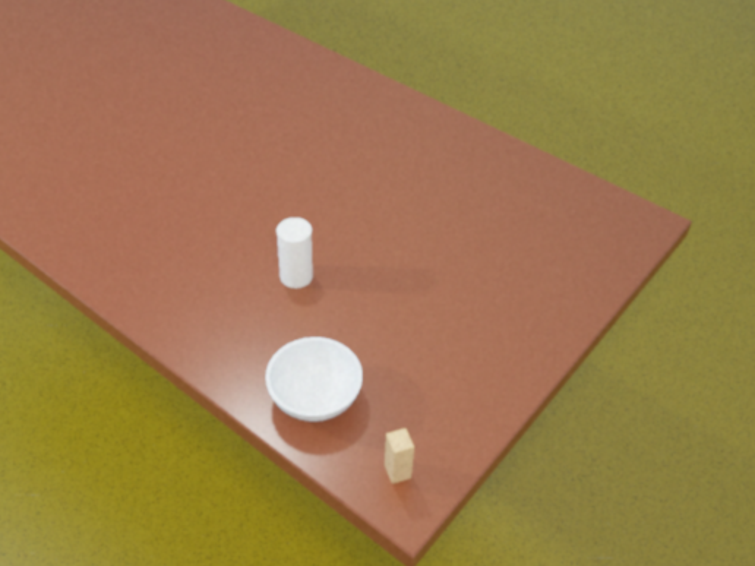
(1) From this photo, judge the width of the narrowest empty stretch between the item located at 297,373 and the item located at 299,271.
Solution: About 10.9 cm
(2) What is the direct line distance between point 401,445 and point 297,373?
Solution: About 17.0 cm
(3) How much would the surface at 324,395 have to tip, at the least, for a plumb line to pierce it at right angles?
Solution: About 0°
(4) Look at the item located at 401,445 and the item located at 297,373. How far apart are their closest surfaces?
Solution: About 6.1 cm
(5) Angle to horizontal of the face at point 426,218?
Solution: About 0°
